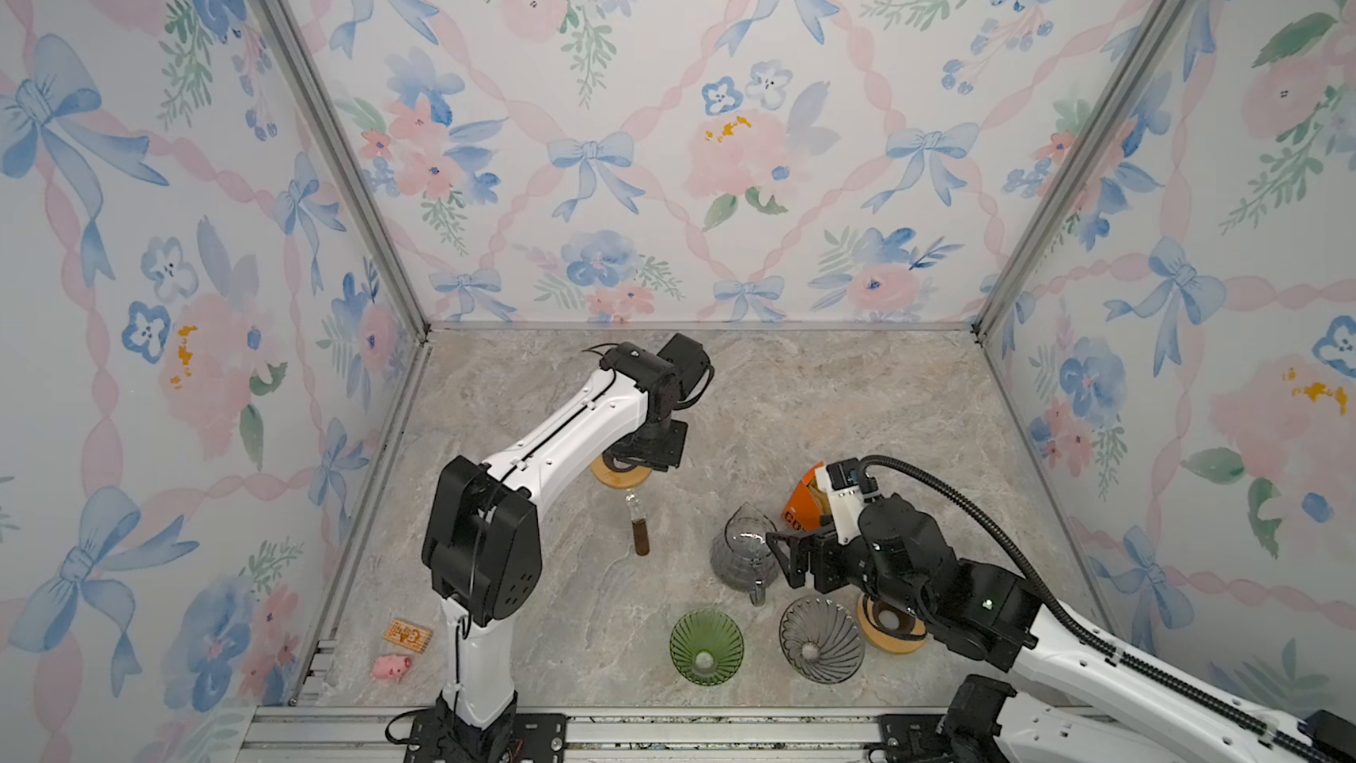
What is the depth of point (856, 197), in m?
1.06
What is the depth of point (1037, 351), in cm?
111.9
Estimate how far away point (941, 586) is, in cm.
56.9
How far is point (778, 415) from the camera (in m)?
1.11
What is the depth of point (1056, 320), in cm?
106.7
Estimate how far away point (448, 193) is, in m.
1.05
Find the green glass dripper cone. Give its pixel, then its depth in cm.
(706, 647), 82.7 cm
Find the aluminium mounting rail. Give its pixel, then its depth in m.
(786, 758), 0.754 m
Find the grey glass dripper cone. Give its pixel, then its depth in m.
(819, 635), 0.820 m
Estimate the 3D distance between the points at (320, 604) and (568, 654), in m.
0.42
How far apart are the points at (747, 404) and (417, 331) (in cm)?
71.4
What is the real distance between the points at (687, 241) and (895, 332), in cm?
48.9
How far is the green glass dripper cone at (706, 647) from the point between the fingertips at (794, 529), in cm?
21.7
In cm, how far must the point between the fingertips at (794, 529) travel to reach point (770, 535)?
5.4
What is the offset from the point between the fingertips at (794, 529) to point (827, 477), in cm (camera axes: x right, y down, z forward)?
2.1, -8.0, -8.3
